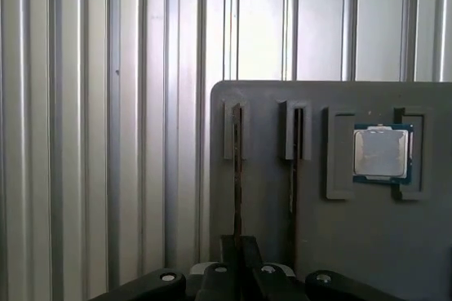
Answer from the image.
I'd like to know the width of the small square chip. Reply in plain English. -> The real-world width of the small square chip is close to 3.3 cm.
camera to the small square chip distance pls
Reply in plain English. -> Seen from the camera, the small square chip lies at a depth of 19.9 cm.
